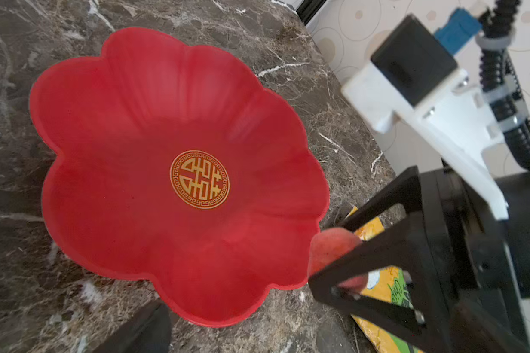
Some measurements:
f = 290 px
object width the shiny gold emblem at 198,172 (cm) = 6
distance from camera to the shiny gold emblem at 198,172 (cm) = 29
